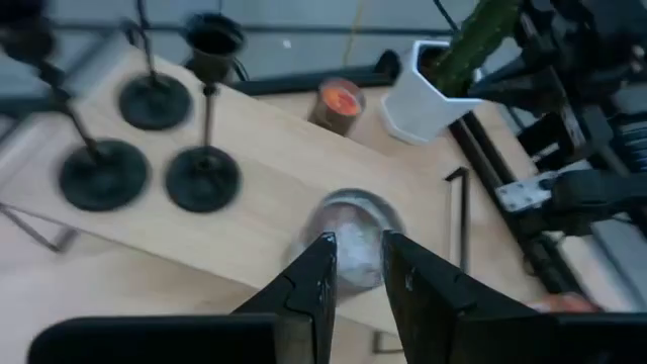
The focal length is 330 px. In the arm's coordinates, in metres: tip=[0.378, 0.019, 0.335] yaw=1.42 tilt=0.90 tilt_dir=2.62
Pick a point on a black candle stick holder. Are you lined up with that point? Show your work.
Black candle stick holder: at (203, 172)
Going straight down, the gripper lands at: (241, 308)
Gap right in the image ≈ -0.049 m
Gap up in the image ≈ 0.112 m
Image right, in the arm's axes = (cos(yaw), sin(yaw)) = (cos(1.42), sin(1.42)) = (0.150, 0.989)
Image up, in the arm's axes = (-sin(yaw), cos(yaw)) = (-0.989, 0.150)
Move = gap right × image right + gap up × image up = -0.049 × (0.150, 0.989) + 0.112 × (-0.989, 0.150) = (-0.118, -0.032) m
New position = tip + move = (0.378, 0.019) + (-0.118, -0.032) = (0.260, -0.013) m
Distance to move = √((-0.118)² + (-0.032)²) = 0.122 m
Lined up (within 0.02 m)? 0.122 ≥ 0.02, so no
